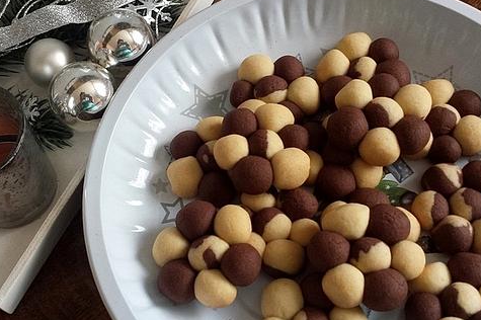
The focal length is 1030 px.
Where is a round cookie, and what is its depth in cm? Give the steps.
Pixel: (343, 286)
Endpoints: (336, 266), (353, 307)
Apparent size = √((353 − 336)² + (307 − 266)²) = 44 px
Physical size ≈ 2.1 cm
Depth = focal length × physical size ÷ apparent size = 1030 × 2.1 ÷ 44 = 49.2 cm
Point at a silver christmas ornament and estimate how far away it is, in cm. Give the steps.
Pixel: (119, 37)
Endpoints: (88, 46), (150, 28)
Apparent size = √((150 − 88)² + (46 − 28)²) = 65 px
Physical size ≈ 3.7 cm
Depth = focal length × physical size ÷ apparent size = 1030 × 3.7 ÷ 65 = 58.6 cm
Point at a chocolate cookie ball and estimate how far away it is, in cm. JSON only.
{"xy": [470, 268], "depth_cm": 51.5}
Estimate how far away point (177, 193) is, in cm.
55.7
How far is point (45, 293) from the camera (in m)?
0.556
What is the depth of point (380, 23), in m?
0.598
